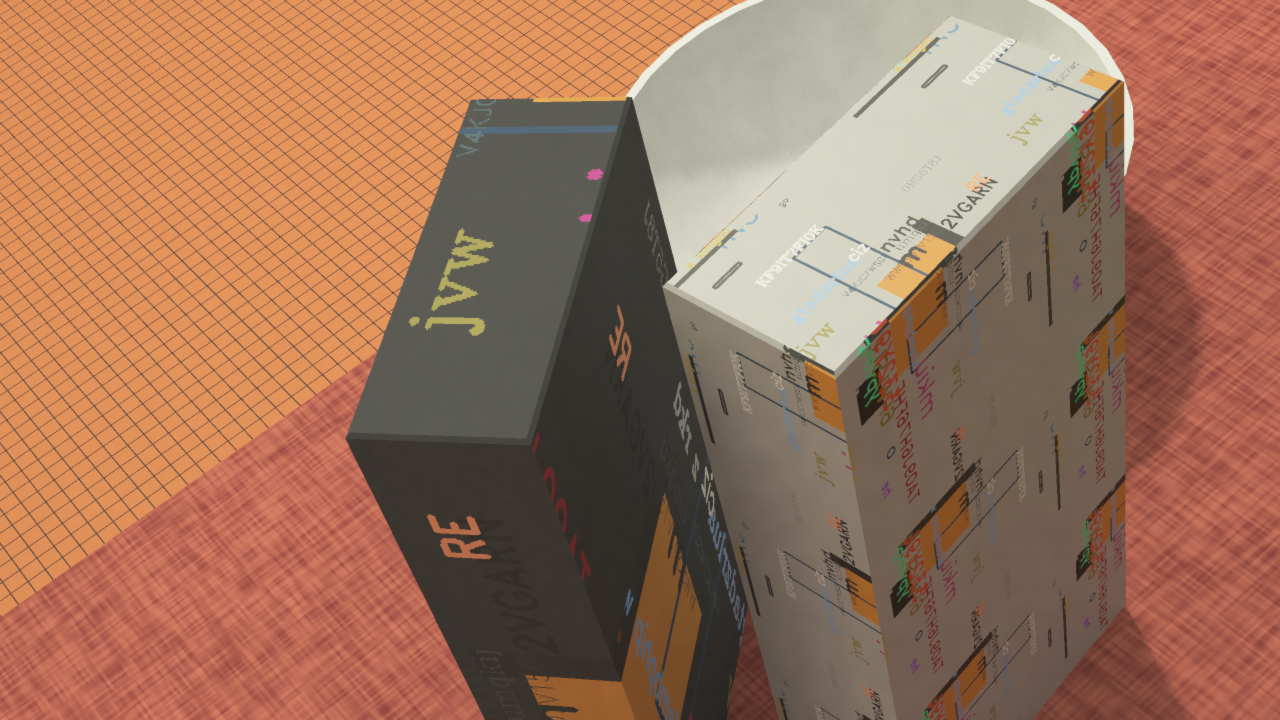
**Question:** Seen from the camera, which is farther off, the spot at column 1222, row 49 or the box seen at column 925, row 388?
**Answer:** spot at column 1222, row 49

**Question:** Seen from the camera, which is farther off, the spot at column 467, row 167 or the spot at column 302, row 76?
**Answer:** spot at column 302, row 76

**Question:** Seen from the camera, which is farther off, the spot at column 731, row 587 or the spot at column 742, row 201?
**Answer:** spot at column 742, row 201

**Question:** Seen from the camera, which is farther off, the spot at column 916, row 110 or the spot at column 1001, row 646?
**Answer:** spot at column 1001, row 646

